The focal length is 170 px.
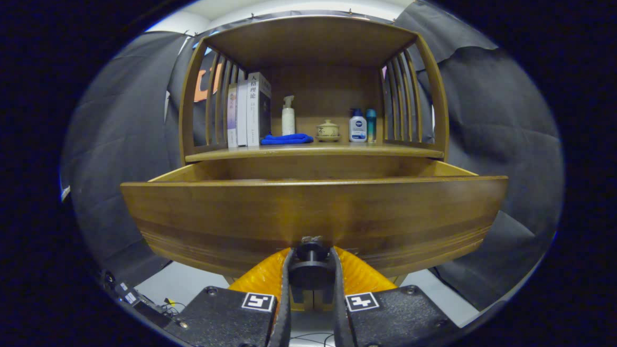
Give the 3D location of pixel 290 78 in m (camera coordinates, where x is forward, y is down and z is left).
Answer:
(0.593, -0.450, 0.076)

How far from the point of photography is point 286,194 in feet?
0.414

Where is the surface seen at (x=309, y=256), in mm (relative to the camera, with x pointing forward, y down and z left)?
(113, 71, 0)

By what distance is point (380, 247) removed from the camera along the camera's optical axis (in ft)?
0.467

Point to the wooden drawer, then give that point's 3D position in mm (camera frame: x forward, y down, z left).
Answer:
(310, 212), at (130, 34, -1)

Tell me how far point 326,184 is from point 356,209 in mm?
35

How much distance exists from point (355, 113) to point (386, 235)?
574 mm

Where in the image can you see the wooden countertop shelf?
(315, 152)

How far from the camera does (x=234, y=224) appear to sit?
0.446 ft

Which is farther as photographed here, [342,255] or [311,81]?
[311,81]

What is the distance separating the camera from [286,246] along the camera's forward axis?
5.50 inches

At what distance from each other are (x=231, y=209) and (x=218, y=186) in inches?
0.98

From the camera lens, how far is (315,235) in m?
0.136

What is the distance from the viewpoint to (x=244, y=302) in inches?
1.96

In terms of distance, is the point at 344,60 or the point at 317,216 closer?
the point at 317,216

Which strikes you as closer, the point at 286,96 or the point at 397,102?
the point at 397,102

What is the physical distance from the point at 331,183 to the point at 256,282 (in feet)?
0.312

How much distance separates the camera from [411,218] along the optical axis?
13.2 centimetres

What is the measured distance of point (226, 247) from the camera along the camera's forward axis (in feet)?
0.475
